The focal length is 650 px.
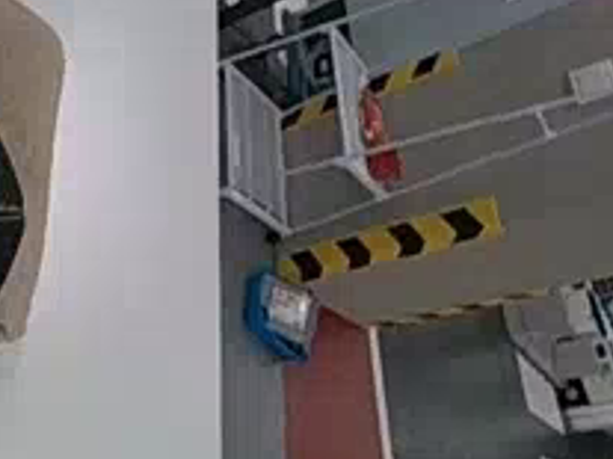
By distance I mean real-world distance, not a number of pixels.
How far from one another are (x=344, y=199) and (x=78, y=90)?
187.3cm

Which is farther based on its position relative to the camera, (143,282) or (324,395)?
(324,395)

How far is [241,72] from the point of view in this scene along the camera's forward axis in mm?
2515

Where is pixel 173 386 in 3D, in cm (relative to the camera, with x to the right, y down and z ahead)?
(-9.0, 10.5, 42.6)

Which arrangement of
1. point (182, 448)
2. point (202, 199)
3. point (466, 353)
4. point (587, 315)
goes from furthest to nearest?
point (587, 315)
point (466, 353)
point (202, 199)
point (182, 448)

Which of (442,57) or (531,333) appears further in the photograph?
(531,333)

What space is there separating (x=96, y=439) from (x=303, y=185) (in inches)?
81.38

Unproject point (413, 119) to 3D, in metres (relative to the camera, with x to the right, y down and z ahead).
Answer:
(0.369, -0.390, 2.321)

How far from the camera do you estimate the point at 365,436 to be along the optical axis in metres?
2.759

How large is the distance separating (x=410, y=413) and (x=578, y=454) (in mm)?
6034

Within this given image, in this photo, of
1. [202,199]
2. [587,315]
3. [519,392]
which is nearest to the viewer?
[202,199]

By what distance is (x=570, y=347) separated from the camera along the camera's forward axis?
7856 mm

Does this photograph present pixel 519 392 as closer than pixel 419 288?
No

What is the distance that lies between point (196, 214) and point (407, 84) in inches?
78.92

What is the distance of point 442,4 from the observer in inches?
94.72

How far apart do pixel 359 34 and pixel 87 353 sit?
7.691ft

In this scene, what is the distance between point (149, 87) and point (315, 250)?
6.023ft

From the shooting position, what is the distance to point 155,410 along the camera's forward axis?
405 millimetres

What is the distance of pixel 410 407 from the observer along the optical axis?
131.39 inches

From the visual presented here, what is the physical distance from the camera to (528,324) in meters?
6.592

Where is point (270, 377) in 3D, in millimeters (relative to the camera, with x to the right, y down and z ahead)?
(-127, 498, 2183)

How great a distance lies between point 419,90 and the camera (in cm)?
235.5

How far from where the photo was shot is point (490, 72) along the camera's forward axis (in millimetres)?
2246
